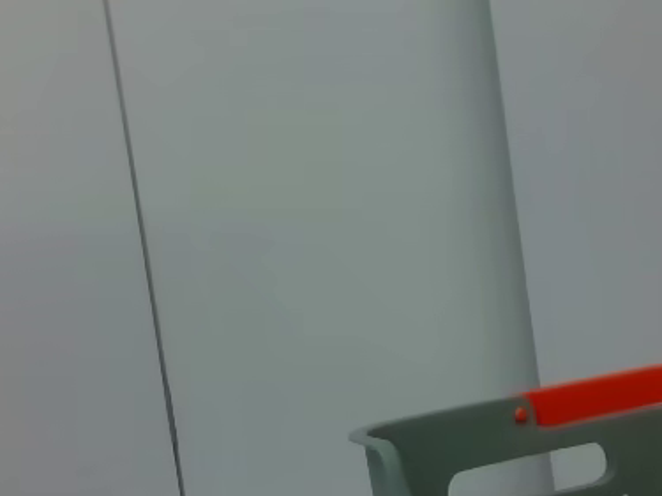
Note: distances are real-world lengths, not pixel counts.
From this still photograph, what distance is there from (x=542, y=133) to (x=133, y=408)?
0.413 metres

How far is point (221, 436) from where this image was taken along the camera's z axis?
88.1cm

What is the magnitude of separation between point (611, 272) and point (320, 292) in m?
0.242

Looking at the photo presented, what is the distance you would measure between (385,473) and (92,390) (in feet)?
1.290

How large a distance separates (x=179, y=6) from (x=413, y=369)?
0.369m

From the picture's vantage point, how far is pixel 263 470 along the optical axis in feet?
2.931

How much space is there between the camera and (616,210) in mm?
839

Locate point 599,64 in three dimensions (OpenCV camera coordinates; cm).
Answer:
(20.6, -14.0, 83.9)

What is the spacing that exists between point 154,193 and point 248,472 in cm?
24.5

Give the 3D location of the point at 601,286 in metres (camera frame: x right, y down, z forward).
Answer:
(0.218, 0.032, 0.870)

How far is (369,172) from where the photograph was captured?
94.1cm

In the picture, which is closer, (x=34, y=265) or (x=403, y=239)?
(x=34, y=265)

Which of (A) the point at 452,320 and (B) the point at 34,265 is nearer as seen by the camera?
(B) the point at 34,265

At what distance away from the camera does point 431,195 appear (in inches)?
37.90

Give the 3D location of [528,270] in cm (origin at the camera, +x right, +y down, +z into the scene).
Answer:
(17.8, 2.1, 96.6)

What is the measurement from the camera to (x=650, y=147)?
0.793 meters

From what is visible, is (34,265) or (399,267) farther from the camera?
(399,267)

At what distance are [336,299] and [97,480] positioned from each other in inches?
9.90

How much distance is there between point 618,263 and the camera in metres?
0.845

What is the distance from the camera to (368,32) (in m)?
0.943

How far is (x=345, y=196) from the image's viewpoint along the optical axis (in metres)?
0.932
